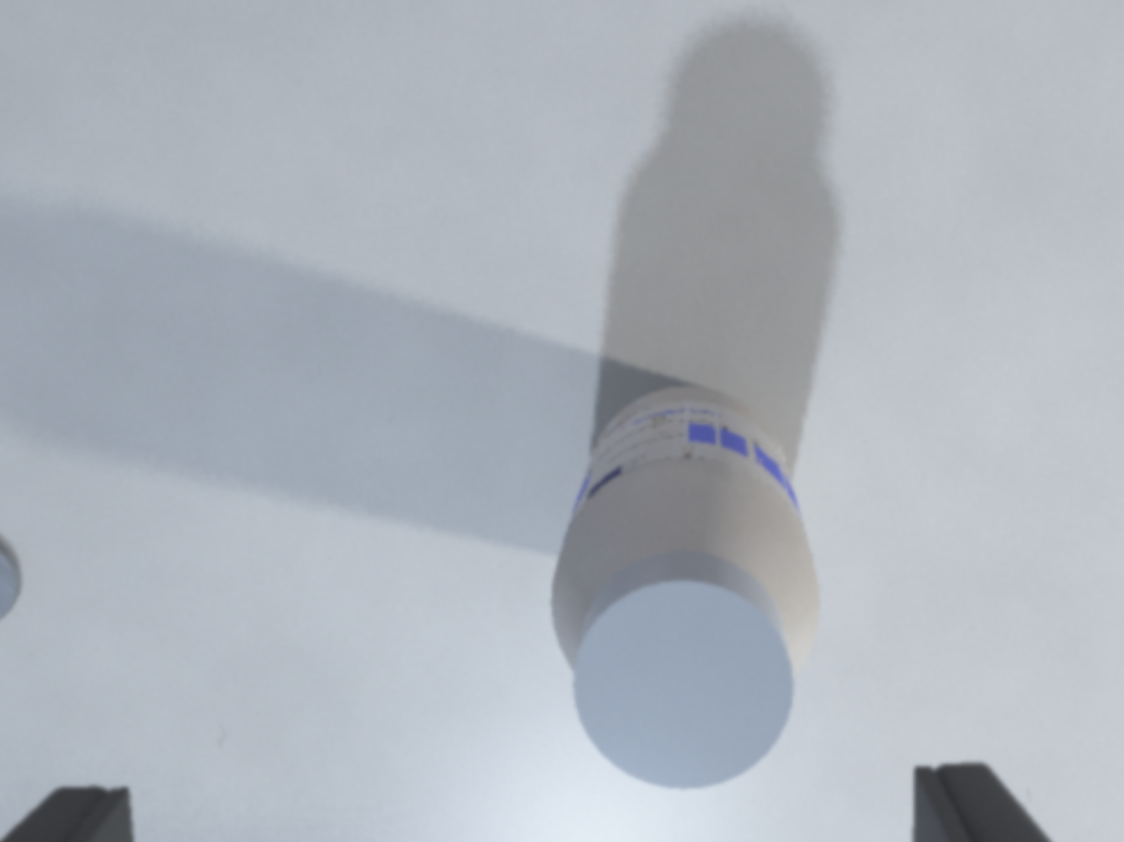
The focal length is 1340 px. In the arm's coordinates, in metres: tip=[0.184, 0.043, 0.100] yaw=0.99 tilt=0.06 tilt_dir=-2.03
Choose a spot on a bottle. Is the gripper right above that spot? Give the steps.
Bottle: pixel (684, 590)
Where the gripper would land: (587, 581)
Error right in the picture: about 0.015 m
Error up in the picture: about 0.006 m
Picture right, in the arm's axes = (cos(yaw), sin(yaw)) = (cos(0.99), sin(0.99)) = (0.549, 0.836)
Picture up, in the arm's axes = (-sin(yaw), cos(yaw)) = (-0.836, 0.549)
Move = error right * picture right + error up * picture up = 0.015 * (0.549, 0.836) + 0.006 * (-0.836, 0.549) = (0.003, 0.016) m
New position = tip + move = (0.184, 0.043) + (0.003, 0.016) = (0.187, 0.059) m
Length of the move = sqrt(0.003^2 + 0.016^2) = 0.016 m
Lined up (within 0.02 m)? 0.016 < 0.02, so yes
